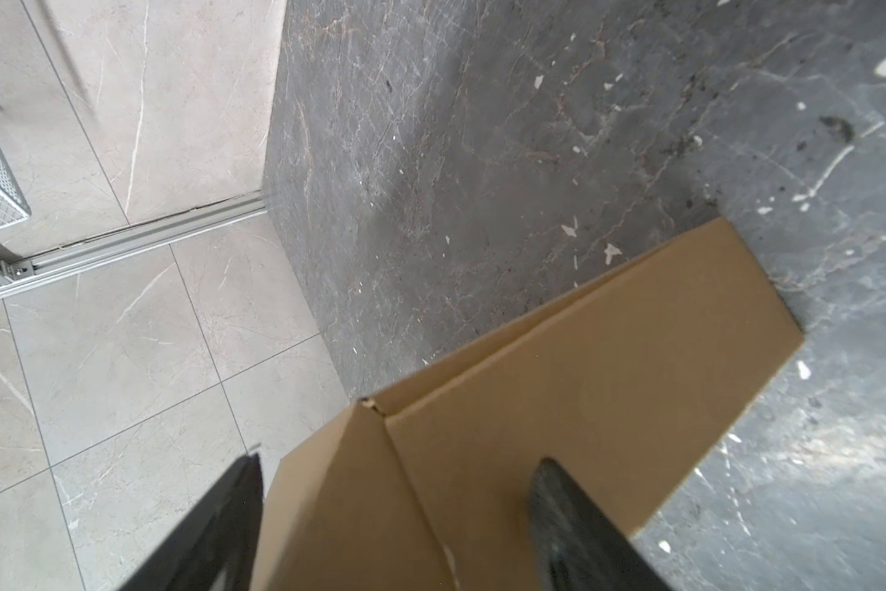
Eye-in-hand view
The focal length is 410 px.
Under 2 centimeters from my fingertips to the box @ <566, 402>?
No.

